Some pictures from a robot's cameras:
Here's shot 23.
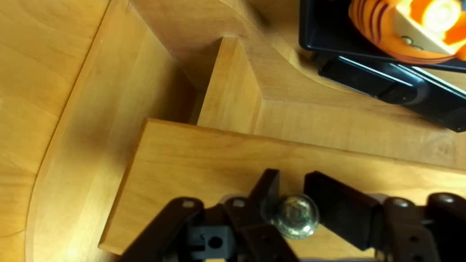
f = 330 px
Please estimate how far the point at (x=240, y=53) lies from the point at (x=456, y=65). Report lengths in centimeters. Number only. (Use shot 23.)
18.9
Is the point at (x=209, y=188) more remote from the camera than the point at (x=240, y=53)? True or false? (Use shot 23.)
False.
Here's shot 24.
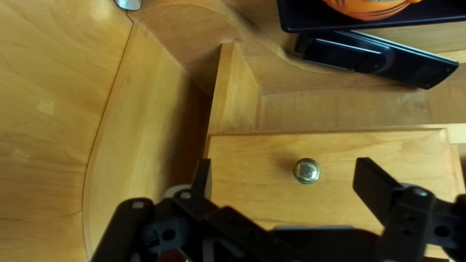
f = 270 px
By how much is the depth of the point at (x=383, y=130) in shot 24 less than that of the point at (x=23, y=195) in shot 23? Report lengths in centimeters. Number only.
3.9
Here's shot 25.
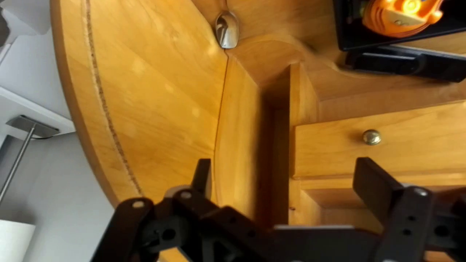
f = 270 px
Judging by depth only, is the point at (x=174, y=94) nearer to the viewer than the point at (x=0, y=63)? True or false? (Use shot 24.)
False.
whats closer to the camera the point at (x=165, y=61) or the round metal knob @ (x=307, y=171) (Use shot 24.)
round metal knob @ (x=307, y=171)
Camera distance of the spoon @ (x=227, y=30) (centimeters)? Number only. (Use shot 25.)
43.1
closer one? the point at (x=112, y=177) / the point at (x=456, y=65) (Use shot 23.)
point at (x=456, y=65)
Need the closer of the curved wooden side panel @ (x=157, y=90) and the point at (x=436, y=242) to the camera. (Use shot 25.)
point at (x=436, y=242)
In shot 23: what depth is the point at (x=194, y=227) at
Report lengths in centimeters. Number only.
10.9
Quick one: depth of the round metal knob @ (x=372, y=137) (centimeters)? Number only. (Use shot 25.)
32.3
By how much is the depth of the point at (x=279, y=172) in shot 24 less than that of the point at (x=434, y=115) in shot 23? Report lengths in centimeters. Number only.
11.1
